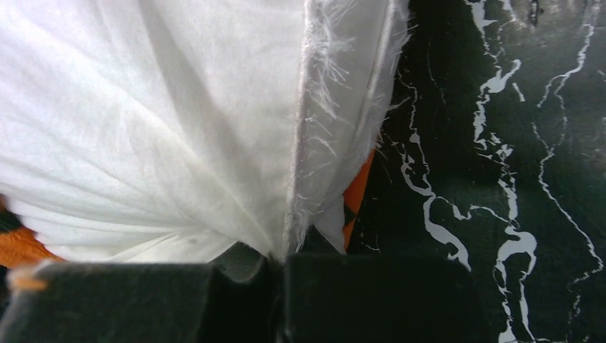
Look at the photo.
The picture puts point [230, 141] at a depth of 14.5cm.
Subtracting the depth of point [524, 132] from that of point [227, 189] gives -3.8cm.
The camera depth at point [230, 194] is 13.4cm.
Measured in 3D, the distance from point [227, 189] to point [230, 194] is 0.3cm.
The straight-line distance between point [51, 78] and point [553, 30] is 25.8cm.
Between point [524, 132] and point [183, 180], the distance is 18.5cm.
